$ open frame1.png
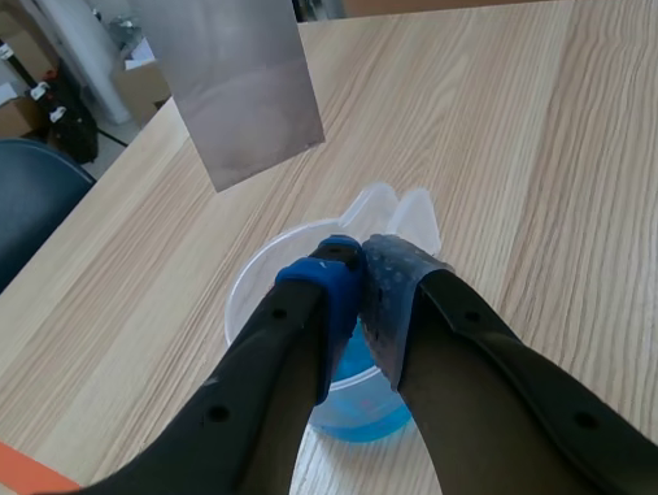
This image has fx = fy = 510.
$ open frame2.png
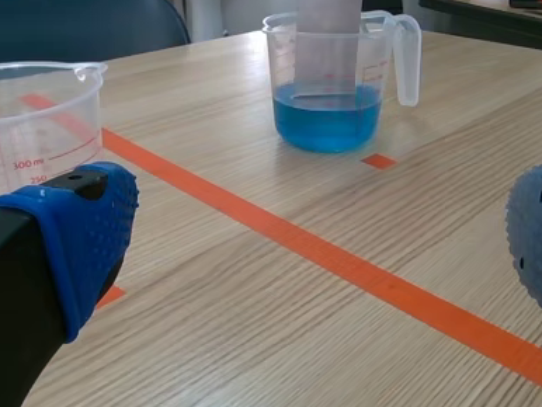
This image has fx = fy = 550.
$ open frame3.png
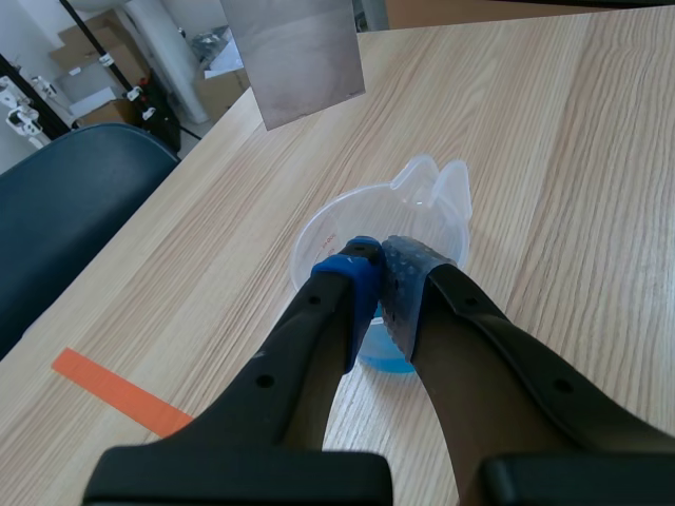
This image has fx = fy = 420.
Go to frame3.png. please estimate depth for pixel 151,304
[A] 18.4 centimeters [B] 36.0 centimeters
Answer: B
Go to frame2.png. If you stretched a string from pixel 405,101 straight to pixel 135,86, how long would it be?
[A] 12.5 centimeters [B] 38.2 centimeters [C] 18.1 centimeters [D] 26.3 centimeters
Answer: D
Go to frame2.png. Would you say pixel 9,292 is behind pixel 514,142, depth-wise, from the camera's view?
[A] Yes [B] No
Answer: B
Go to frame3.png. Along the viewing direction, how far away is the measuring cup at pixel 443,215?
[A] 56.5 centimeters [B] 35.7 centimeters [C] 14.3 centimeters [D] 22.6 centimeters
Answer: D
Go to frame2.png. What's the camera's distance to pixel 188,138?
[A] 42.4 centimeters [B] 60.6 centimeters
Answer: A
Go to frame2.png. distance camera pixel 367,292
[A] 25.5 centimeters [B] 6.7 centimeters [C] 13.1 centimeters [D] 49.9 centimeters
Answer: A
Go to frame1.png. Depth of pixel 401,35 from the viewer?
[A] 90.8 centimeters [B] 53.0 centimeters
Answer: B
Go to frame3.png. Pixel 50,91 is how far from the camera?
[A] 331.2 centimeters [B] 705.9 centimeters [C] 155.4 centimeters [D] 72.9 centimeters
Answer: C
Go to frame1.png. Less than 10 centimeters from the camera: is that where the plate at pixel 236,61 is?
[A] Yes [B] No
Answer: B
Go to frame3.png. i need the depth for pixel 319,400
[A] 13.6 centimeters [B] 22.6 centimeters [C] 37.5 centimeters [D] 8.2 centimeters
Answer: D
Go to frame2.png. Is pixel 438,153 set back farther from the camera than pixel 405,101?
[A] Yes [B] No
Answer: B
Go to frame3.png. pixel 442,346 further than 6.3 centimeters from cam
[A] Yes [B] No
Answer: A
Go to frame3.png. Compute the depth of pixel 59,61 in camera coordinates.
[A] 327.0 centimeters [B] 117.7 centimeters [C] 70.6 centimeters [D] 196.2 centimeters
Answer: D
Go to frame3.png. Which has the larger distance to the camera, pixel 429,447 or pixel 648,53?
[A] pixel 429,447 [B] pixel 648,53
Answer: B
